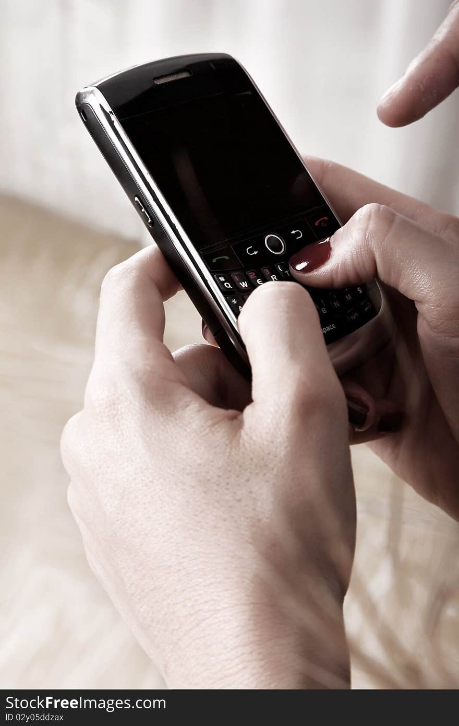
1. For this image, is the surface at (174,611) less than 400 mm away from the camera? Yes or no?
yes
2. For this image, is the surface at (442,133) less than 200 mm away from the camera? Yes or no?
no
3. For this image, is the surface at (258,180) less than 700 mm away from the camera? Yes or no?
yes
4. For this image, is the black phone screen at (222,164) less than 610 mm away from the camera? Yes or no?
yes
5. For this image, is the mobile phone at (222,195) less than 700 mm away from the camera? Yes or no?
yes
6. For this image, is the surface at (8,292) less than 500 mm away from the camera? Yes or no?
yes
